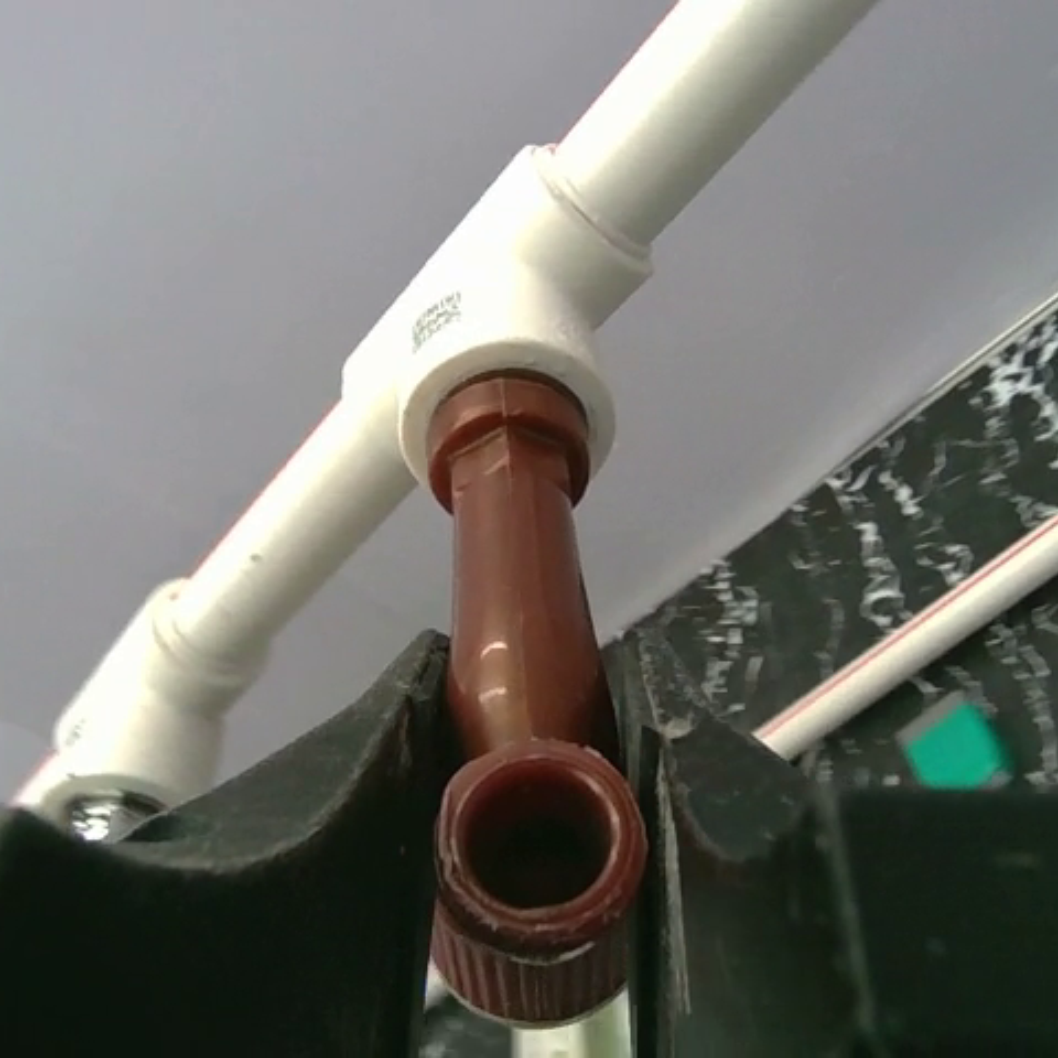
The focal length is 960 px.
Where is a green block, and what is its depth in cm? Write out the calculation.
Position in the image: (953, 748)
Endpoints: (910, 764), (994, 736)
Size in pixels = √((994 − 910)² + (764 − 736)²) = 89 px
Actual size ≈ 4.4 cm
Distance from the camera = focal length × actual size ÷ size in pixels = 960 × 4.4 ÷ 89 = 47.5 cm
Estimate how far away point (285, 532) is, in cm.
20.2
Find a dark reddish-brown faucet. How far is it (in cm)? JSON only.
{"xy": [536, 821], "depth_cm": 10.4}
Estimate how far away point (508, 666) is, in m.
0.117
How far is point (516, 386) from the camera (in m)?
0.155
